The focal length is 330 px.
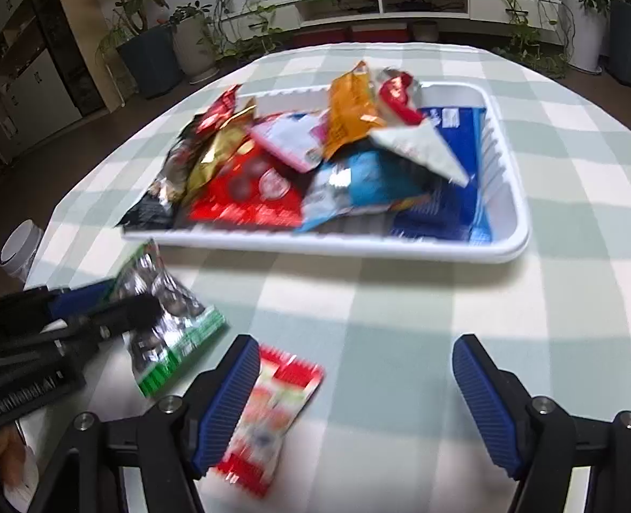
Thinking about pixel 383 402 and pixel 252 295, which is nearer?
pixel 383 402

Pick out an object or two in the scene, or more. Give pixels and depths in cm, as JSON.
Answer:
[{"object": "desk", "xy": [594, 288], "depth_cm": 13.5}, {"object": "small red candy packet", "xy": [268, 418], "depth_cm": 13.2}]

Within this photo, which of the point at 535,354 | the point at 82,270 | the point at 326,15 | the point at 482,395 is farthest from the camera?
the point at 326,15

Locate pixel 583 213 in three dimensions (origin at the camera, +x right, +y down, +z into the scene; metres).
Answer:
(0.179, -0.030, 0.166)

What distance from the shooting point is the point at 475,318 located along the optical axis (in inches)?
5.89

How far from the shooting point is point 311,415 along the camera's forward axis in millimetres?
143

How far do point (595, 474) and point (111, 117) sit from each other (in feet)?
10.197

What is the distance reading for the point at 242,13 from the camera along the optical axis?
1.573m

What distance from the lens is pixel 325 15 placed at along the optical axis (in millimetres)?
1625

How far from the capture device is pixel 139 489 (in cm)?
13.0

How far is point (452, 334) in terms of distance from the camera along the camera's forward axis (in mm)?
149

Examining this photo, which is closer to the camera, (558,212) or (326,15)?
(558,212)

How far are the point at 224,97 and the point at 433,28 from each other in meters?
1.915

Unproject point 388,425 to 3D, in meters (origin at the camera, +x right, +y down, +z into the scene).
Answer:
(0.031, 0.076, 0.131)

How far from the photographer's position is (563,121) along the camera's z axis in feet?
0.751

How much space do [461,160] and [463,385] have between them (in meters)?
0.138

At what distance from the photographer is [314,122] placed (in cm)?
20.0

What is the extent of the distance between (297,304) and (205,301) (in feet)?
0.201
